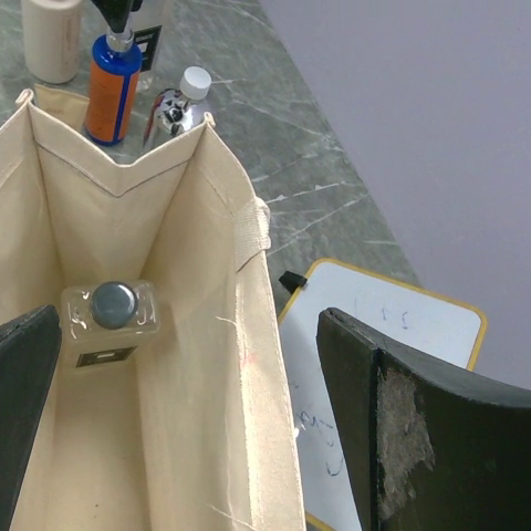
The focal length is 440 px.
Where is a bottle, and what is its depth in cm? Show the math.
Position in the image: (50, 21)
Edge pixels: (23, 42), (77, 42)
Apparent size = 77 - 23 = 54 px
Actual size: about 6.8 cm
Distance from the camera = focal length * actual size / apparent size = 440 * 6.8 / 54 = 55.4 cm
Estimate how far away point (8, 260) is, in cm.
29.0
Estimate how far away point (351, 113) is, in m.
0.702
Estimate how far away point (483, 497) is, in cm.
6.8
